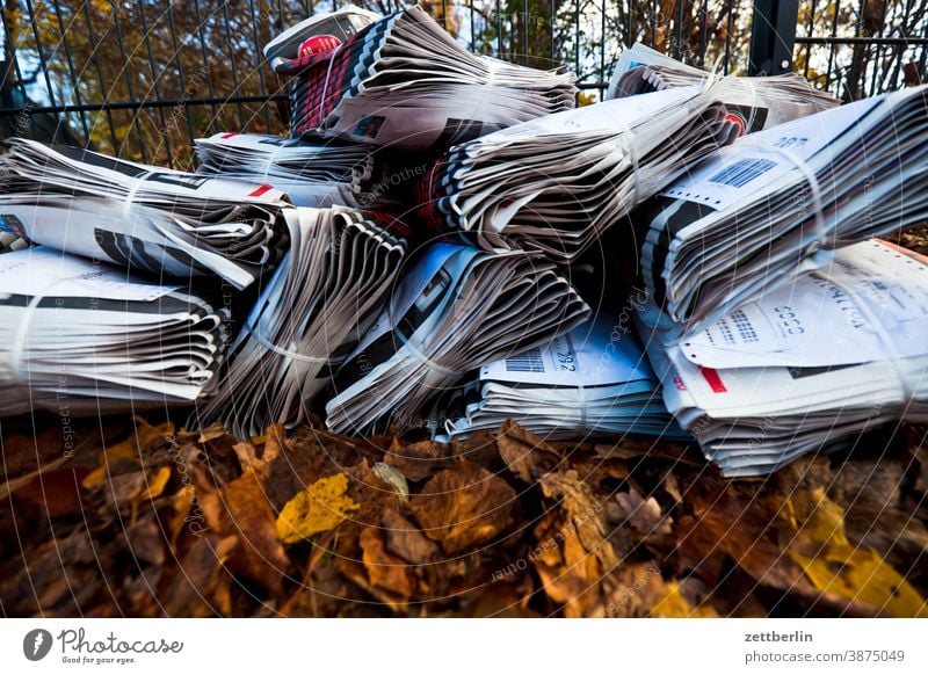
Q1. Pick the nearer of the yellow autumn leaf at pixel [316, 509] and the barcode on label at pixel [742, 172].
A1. yellow autumn leaf

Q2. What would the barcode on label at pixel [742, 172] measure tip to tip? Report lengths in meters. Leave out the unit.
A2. 0.063

